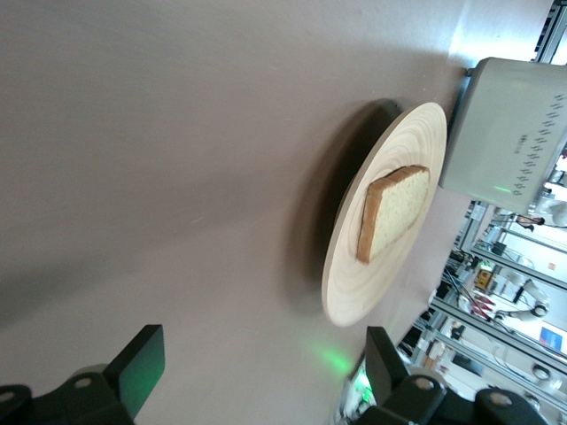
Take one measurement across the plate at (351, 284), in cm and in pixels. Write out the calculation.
Actual size ≈ 27.6 cm
Edge pixels: (331, 322), (432, 103)
Apparent size = √((432 - 331)² + (322 - 103)²) = 241 px
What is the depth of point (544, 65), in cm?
53.8
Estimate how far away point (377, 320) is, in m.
0.766
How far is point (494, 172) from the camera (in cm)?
59.7
